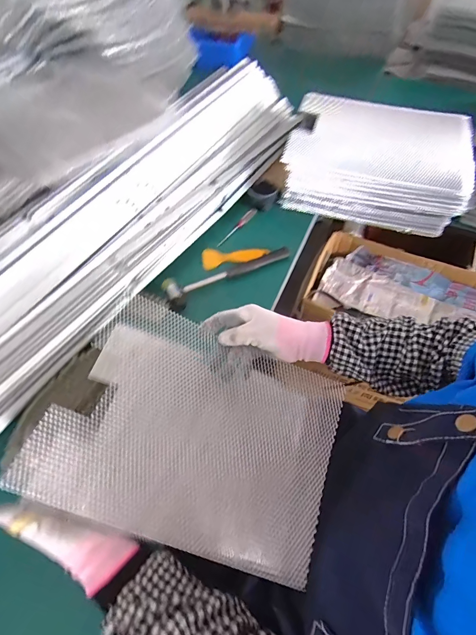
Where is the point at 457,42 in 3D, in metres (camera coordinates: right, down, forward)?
(0.514, -0.634, 0.788)

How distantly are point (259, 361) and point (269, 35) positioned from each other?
976 mm

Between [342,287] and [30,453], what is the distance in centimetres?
68.4

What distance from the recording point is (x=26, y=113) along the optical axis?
1.994ft

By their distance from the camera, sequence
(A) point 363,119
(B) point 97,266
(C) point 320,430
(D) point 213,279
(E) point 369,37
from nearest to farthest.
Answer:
(C) point 320,430
(B) point 97,266
(D) point 213,279
(A) point 363,119
(E) point 369,37

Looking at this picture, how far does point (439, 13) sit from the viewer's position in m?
0.802

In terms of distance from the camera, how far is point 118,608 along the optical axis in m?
0.313

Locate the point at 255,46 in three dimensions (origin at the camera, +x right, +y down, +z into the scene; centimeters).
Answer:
(5.6, -77.3, 101.5)

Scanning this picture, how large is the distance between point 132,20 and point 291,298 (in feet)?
2.723

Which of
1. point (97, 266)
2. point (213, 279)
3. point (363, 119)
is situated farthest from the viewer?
point (363, 119)

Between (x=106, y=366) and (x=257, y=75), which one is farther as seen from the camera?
(x=257, y=75)

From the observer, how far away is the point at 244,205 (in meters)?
0.713

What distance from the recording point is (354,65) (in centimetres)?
97.9

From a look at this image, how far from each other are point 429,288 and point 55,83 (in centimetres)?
89.6

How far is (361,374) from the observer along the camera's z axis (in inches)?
16.31

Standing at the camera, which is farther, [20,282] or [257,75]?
[257,75]

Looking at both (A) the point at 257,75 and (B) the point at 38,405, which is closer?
(B) the point at 38,405

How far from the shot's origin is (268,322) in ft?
1.427

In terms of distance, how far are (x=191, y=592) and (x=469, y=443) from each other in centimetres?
31.8

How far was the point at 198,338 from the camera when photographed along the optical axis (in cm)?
45.4

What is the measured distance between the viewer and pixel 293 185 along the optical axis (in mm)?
662

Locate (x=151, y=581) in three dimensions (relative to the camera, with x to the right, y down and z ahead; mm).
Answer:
(-92, 283, 333)

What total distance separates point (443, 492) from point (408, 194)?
1.764 ft
